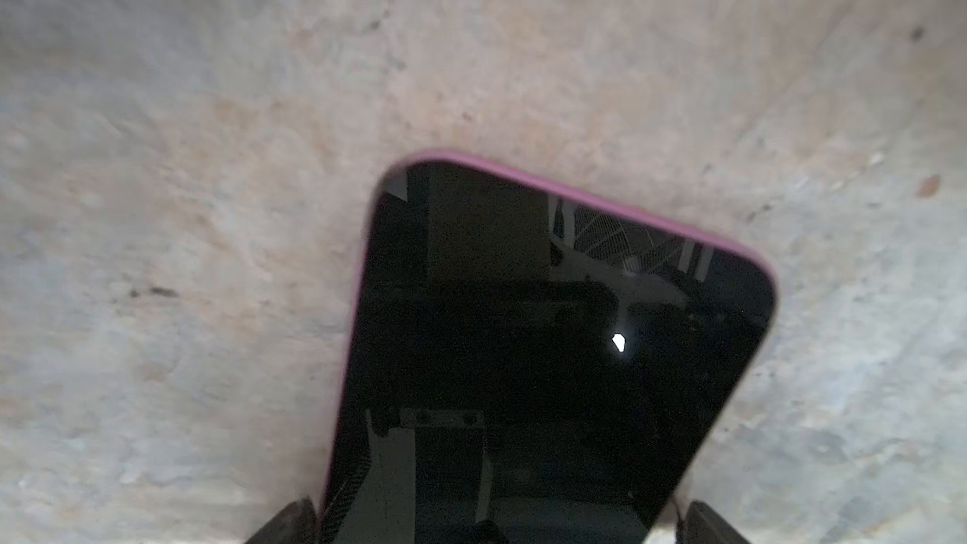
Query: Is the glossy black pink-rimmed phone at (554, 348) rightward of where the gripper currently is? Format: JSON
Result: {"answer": true}
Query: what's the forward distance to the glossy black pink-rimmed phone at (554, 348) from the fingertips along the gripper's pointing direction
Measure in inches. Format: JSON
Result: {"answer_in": 0.3}
